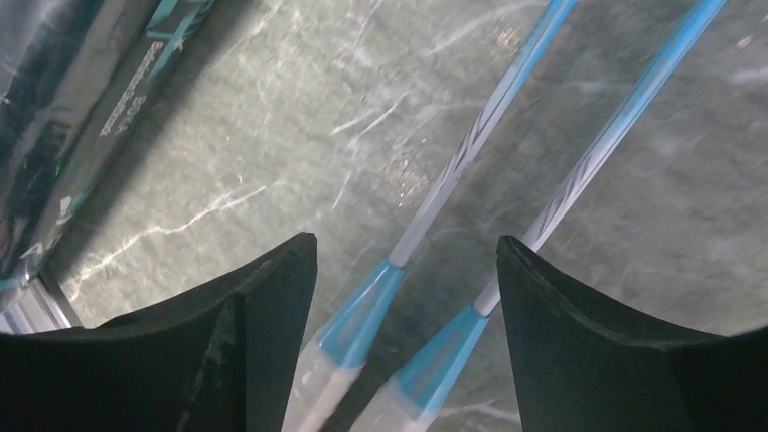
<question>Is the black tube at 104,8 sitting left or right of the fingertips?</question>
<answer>Left</answer>
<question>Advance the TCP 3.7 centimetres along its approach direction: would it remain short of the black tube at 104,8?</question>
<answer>Yes</answer>
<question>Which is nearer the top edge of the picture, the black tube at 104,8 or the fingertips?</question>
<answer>The black tube at 104,8</answer>
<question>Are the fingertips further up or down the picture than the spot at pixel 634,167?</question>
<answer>Down</answer>
